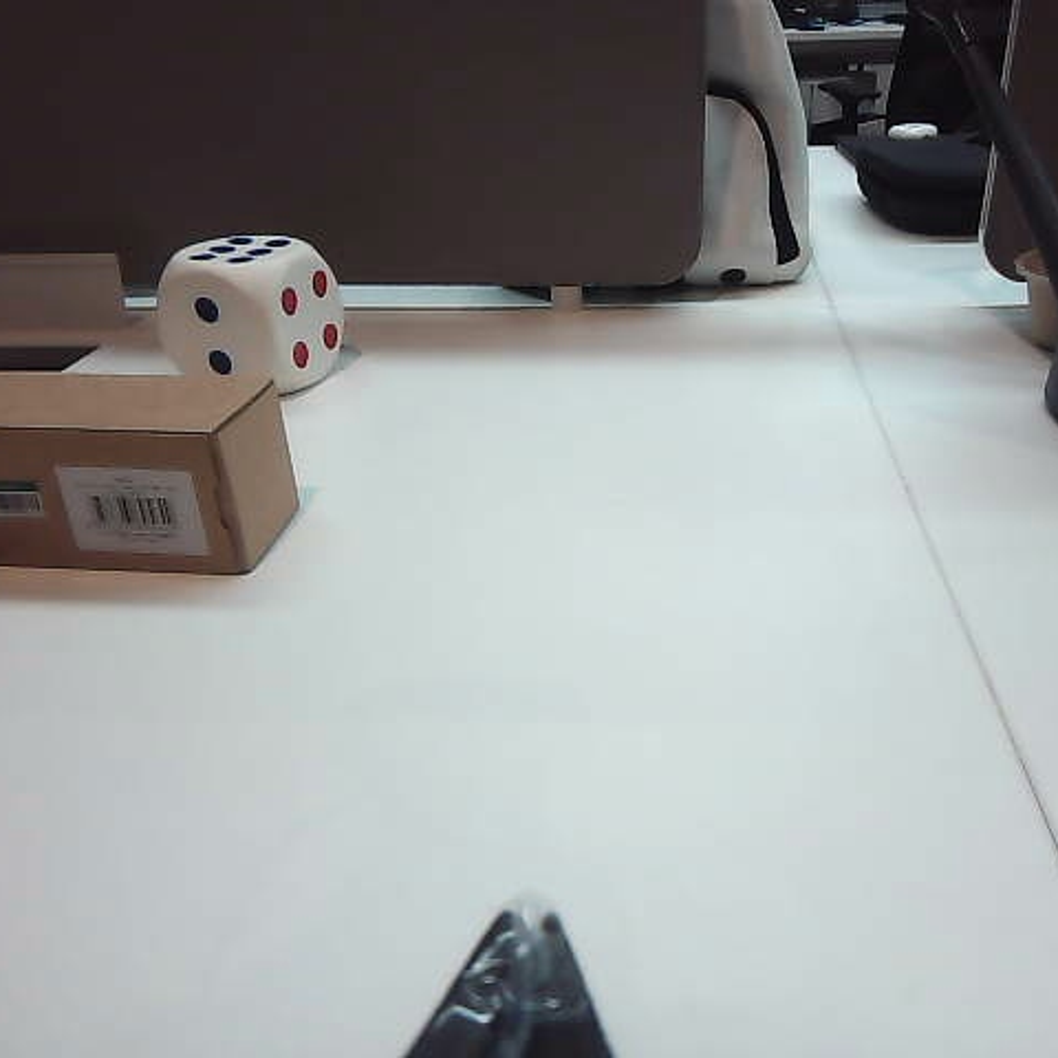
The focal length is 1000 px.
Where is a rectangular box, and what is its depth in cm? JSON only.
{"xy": [91, 472], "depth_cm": 42.2}
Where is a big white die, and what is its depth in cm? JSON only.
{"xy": [247, 303], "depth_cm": 58.1}
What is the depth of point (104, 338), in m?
0.726
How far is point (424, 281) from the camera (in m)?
0.747
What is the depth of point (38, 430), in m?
0.415
